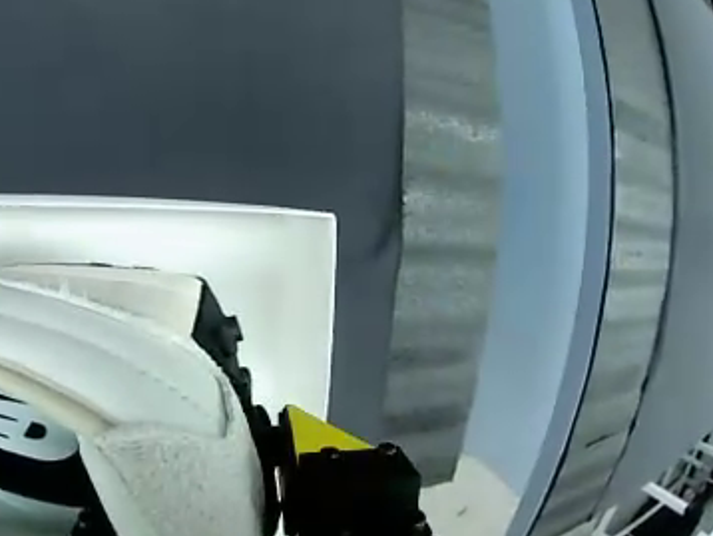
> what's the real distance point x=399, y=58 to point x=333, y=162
about 0.132 m
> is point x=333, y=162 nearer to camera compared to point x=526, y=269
yep
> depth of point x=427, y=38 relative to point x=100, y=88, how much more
about 0.106 m
